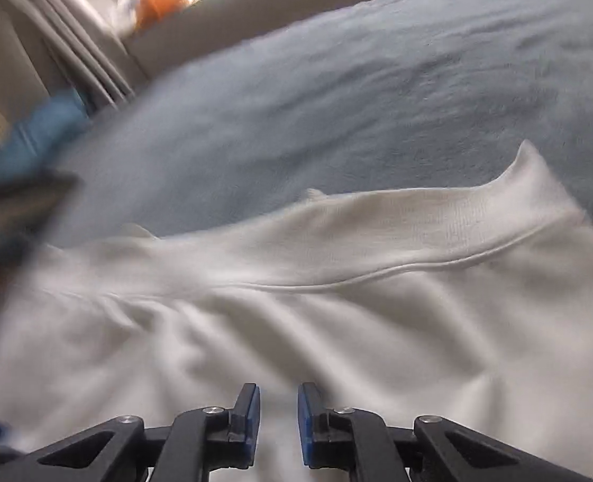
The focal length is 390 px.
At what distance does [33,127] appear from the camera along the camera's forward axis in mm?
891

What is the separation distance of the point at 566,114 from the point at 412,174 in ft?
0.464

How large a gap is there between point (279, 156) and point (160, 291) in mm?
162

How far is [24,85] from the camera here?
124.5 centimetres

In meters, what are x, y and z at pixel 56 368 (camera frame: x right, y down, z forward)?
(-0.186, 0.093, 0.252)

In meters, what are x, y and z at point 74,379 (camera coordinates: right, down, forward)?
(-0.161, 0.096, 0.240)

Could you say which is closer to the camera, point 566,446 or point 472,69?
point 566,446

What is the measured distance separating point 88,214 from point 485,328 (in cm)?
49.7

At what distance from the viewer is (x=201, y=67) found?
783 millimetres

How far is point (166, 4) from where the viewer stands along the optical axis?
1387 mm

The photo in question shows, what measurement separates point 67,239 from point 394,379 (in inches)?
18.15

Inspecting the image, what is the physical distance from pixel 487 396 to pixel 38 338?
0.342m

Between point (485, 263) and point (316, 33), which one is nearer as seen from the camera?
point (485, 263)

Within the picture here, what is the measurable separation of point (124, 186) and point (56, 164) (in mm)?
579

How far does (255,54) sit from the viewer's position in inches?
26.26

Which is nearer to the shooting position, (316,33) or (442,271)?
(442,271)

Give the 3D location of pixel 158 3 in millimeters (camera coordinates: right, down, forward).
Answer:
(-556, -1024, 1368)

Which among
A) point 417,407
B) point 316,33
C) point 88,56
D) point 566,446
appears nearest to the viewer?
point 566,446

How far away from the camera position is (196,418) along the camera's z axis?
3.30 inches

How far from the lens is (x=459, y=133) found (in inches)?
10.71

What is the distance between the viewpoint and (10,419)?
242 millimetres

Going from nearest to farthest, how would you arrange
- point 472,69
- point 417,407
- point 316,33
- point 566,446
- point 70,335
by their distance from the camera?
point 566,446 → point 417,407 → point 70,335 → point 472,69 → point 316,33

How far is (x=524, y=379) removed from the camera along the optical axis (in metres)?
0.138
